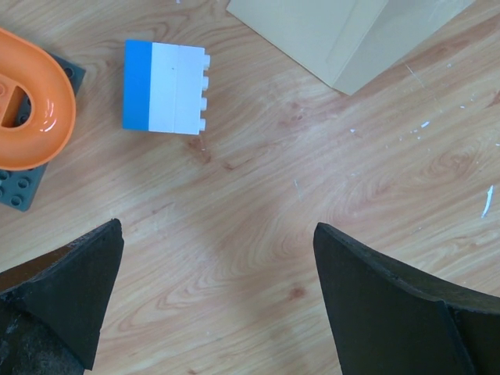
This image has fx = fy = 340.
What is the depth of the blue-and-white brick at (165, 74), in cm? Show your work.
Physical size: about 6.4 cm
Opposite edges: (161, 132), (168, 43)
Size in the image = sqrt((168 - 161)^2 + (132 - 43)^2) = 89 px
Depth = focal length * physical size / size in the image = 340 * 6.4 / 89 = 24.4 cm
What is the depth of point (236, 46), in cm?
27.9
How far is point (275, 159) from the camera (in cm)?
30.1
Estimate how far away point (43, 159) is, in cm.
25.5
